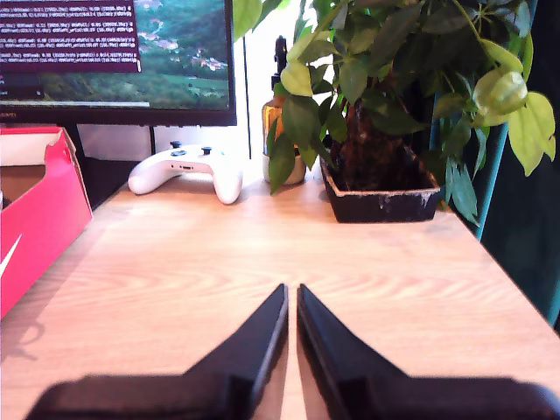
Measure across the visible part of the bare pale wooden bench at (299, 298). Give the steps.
Physical size ~ 44.8 cm
Edge pixels: (23, 300), (524, 297)
Size in pixels = sqrt((524 - 23)**2 + (300 - 297)**2) = 501 px
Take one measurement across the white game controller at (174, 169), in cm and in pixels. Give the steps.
Physical size ~ 15.3 cm
Edge pixels: (135, 165), (242, 177)
Size in pixels = sqrt((242 - 135)**2 + (177 - 165)**2) = 108 px
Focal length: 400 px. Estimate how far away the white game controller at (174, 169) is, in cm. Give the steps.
Distance = focal length * physical size / size in pixels = 400 * 15.3 / 108 = 56.7 cm
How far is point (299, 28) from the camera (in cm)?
53.2
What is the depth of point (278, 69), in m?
0.53
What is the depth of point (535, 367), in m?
0.29
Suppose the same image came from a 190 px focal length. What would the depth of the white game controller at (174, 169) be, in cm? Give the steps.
Distance = focal length * physical size / size in pixels = 190 * 15.3 / 108 = 26.9 cm
